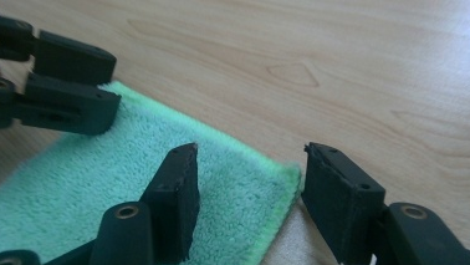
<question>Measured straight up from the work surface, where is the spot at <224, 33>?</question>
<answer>It's 0.0 cm up.</answer>
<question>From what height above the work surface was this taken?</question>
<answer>The camera is at 11.3 cm.</answer>
